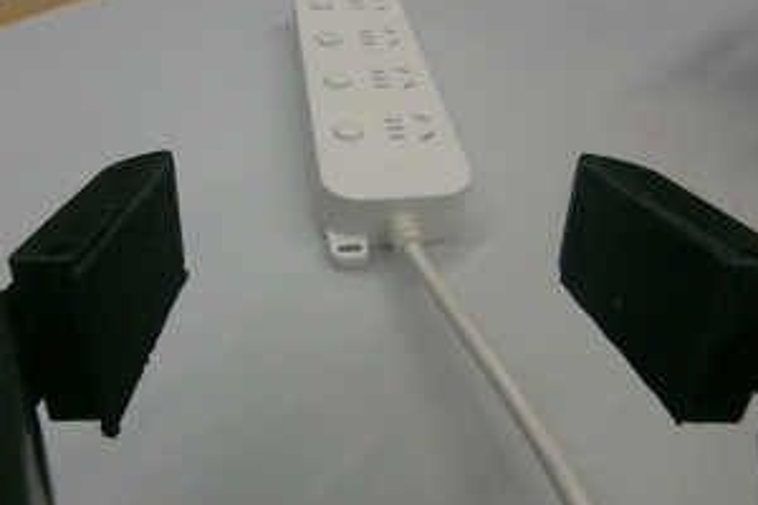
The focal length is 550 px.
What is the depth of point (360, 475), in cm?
18.5
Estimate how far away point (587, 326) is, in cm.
22.6
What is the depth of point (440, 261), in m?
0.248
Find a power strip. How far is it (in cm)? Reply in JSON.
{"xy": [390, 170], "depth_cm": 24.4}
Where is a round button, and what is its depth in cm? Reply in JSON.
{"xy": [349, 130], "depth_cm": 26.0}
